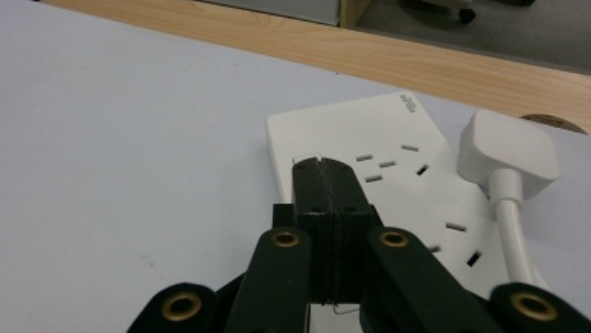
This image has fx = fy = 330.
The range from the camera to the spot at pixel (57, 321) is 14.1 cm.
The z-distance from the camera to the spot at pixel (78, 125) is 22.0 cm.
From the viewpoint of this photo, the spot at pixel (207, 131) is 21.0 cm away.
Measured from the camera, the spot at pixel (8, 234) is 16.9 cm away.
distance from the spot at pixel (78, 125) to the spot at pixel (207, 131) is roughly 9.2 cm
